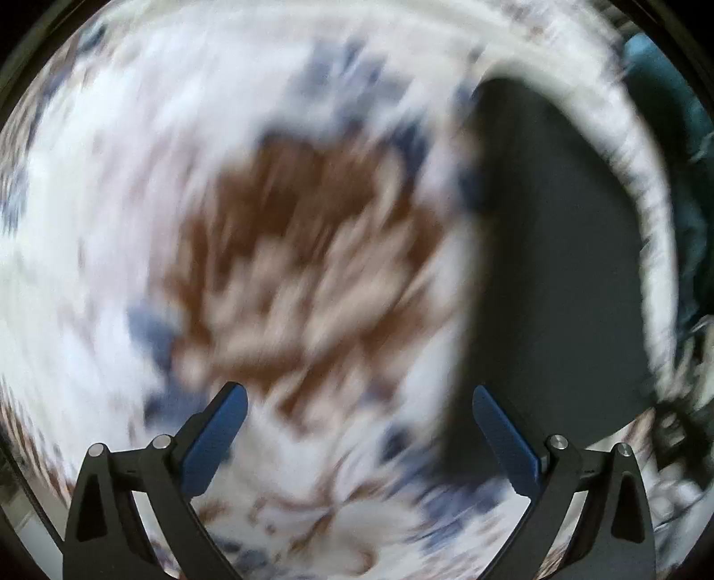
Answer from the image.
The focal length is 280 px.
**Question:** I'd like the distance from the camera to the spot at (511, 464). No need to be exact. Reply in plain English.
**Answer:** In camera coordinates, the spot at (511, 464) has a depth of 7 cm.

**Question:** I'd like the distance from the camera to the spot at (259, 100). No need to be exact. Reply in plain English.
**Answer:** In camera coordinates, the spot at (259, 100) has a depth of 10 cm.

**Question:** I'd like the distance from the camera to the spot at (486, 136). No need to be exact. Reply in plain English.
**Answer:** In camera coordinates, the spot at (486, 136) has a depth of 13 cm.

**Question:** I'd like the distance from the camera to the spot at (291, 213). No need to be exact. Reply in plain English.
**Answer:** In camera coordinates, the spot at (291, 213) has a depth of 11 cm.

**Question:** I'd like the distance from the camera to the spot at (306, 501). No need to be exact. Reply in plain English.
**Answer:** In camera coordinates, the spot at (306, 501) has a depth of 11 cm.

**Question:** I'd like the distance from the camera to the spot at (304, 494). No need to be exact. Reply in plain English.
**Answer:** In camera coordinates, the spot at (304, 494) has a depth of 11 cm.

